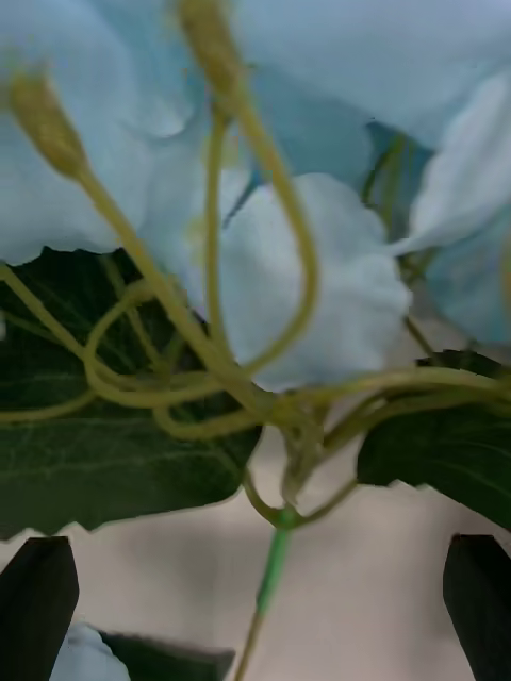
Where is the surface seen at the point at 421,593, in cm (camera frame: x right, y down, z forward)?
(6.1, 8.9, 14.7)

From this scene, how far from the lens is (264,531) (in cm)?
13.6

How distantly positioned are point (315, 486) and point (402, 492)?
0.028 m

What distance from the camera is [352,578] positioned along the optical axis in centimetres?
14.2

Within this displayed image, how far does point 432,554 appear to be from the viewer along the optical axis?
5.57 inches

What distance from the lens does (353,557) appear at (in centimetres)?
13.9

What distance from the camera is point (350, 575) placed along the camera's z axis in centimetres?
14.2

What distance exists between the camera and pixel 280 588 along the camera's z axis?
0.142 metres

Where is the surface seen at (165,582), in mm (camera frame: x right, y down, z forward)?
(-29, 82, 141)

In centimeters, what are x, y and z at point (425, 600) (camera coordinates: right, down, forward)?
(6.3, 9.3, 14.8)

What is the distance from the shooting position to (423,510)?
0.135 m

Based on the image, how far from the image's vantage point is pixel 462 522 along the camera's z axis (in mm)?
138

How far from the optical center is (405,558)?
0.462 feet
